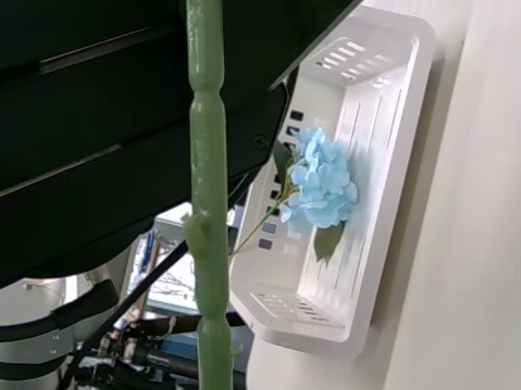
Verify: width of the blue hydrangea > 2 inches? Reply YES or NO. YES
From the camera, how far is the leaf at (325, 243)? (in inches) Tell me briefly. From the viewpoint of this photo, the leaf at (325, 243) is 26.2 inches away.
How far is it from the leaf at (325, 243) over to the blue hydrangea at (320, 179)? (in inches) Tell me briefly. The leaf at (325, 243) and the blue hydrangea at (320, 179) sit about 4.4 inches from each other.
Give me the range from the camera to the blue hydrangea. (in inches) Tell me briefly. From the viewpoint of this photo, the blue hydrangea is 23.6 inches away.
